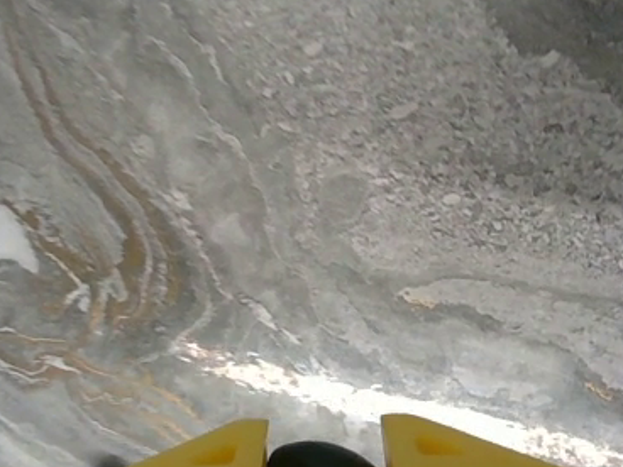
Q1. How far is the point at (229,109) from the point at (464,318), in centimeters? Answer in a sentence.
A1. My estimate is 6.9 centimeters.

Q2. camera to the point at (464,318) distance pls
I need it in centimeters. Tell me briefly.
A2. Looks like 14.1 centimeters.

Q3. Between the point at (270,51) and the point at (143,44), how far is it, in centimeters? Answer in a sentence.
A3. It's about 3.2 centimeters.

